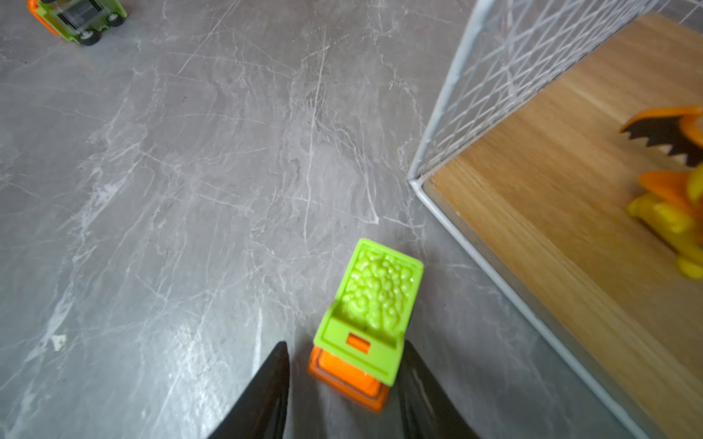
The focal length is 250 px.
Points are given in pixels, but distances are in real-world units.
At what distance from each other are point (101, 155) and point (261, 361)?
0.151 meters

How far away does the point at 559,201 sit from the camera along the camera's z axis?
0.109 m

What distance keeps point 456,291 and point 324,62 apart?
155 millimetres

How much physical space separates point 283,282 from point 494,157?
11.5 cm

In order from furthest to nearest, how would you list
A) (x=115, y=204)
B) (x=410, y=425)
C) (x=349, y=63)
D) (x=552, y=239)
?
(x=349, y=63) → (x=115, y=204) → (x=552, y=239) → (x=410, y=425)

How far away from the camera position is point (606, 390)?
0.294ft

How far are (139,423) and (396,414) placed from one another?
0.101 metres

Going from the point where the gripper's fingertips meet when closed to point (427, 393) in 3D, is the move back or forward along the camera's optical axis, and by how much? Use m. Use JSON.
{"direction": "back", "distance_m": 0.027}

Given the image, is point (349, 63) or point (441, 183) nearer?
point (441, 183)

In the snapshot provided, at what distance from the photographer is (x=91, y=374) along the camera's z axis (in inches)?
4.12

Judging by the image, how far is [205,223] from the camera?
0.128m

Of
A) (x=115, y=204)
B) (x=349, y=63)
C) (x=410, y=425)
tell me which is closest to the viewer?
(x=410, y=425)

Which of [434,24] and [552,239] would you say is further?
[434,24]

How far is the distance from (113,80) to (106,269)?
13.3 centimetres

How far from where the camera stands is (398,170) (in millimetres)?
133

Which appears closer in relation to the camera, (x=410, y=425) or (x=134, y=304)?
(x=410, y=425)

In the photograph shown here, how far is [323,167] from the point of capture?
13.7 centimetres

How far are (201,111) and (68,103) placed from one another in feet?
0.319

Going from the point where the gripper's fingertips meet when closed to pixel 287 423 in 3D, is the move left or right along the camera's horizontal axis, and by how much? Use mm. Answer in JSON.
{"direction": "left", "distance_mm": 20}

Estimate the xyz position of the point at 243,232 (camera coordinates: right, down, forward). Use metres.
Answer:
(-0.050, 0.010, 0.125)

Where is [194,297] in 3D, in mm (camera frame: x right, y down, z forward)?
(-69, 37, 114)

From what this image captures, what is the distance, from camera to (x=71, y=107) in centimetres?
16.6

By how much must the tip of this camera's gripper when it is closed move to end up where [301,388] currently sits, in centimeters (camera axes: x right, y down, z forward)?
(-1.6, 1.5, 0.4)

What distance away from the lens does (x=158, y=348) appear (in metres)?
0.107

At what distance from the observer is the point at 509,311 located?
10.5 centimetres

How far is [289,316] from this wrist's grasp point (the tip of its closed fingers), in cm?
2.8

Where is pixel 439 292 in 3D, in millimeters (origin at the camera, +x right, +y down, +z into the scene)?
(43, 33, 109)
